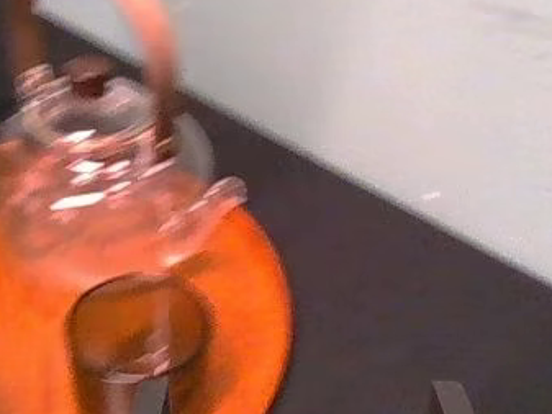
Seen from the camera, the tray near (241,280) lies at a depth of 41 centimeters.
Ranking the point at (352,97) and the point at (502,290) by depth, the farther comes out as the point at (352,97).
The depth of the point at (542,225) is 43 centimeters.
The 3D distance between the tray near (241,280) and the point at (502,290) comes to 17 centimeters.
